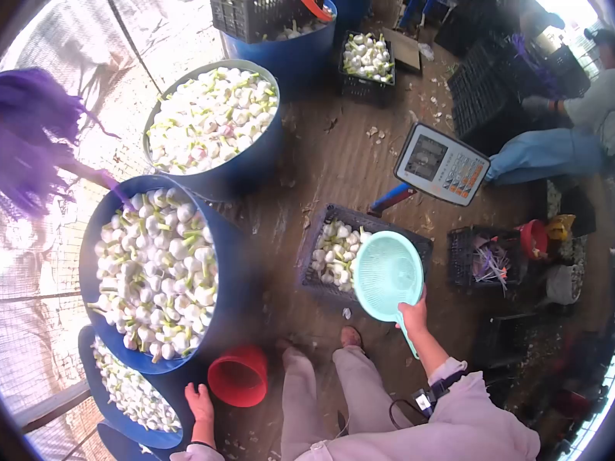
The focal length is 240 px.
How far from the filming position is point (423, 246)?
81.1 cm

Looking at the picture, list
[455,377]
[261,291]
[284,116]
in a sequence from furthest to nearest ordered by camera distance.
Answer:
[284,116]
[261,291]
[455,377]

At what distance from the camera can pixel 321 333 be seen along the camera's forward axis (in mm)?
1019

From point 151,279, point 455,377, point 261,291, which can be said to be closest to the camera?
point 455,377

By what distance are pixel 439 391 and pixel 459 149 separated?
533 mm

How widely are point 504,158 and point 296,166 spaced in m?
1.186

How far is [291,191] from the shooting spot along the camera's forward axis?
1111 millimetres

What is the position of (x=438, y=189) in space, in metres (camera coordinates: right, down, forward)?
(0.330, -0.102, 0.525)

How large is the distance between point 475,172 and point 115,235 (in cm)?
109.7

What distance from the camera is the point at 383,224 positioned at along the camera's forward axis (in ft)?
2.763

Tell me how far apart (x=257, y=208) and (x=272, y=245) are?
0.613 ft

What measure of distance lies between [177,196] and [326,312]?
30.33 inches

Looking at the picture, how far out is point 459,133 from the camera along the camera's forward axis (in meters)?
1.166

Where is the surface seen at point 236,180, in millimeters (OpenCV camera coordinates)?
(-344, -242, 1095)

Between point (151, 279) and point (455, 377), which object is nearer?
point (455, 377)

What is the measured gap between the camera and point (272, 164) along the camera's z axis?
1109 millimetres

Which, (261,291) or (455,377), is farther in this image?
(261,291)

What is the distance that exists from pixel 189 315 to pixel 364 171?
3.266 feet

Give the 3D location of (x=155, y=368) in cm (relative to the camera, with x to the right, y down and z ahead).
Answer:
(-50.1, 45.6, 55.8)

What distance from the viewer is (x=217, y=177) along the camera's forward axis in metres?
1.082

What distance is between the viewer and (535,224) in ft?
3.138

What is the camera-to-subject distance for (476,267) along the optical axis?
3.313 feet

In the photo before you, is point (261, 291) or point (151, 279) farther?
point (261, 291)
